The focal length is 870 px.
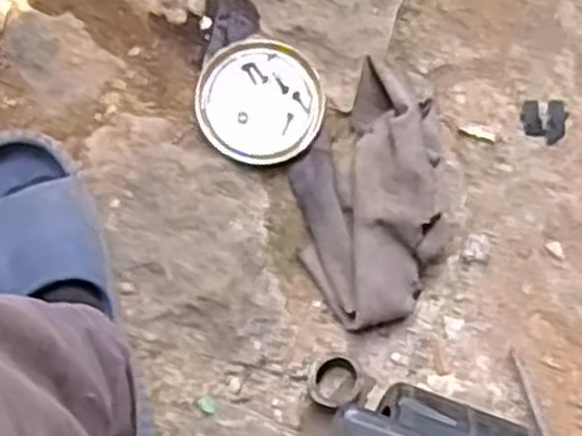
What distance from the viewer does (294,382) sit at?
70.5 centimetres

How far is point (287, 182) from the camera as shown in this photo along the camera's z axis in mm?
726

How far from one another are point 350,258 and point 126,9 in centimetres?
28.8

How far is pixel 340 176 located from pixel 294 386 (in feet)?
0.564

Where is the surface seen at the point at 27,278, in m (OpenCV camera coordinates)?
(-0.186, 0.042, 0.620)

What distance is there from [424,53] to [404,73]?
3.5 cm

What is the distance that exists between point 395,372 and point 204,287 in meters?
0.170

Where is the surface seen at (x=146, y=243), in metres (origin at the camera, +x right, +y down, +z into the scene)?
(-0.115, 0.020, 0.695)

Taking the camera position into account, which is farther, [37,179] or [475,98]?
[475,98]

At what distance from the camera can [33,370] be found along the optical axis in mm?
429

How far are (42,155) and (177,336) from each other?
7.03 inches

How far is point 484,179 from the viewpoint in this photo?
0.734 metres

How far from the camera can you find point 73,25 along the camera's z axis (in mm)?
743

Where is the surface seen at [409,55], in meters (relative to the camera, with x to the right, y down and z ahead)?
(0.102, -0.140, 0.751)

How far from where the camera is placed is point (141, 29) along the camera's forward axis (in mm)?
748

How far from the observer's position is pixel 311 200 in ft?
2.329

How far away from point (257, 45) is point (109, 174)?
16.1 cm

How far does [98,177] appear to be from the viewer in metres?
0.719

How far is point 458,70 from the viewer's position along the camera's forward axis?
743mm
